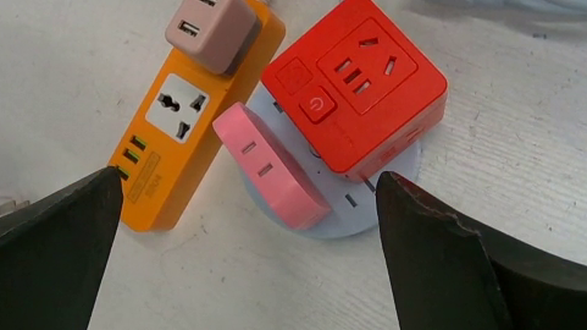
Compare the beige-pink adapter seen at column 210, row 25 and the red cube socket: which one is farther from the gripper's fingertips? The beige-pink adapter.
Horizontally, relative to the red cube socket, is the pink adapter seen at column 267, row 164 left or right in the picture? Left.
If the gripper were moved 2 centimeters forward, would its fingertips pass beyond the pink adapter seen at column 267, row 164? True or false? False.
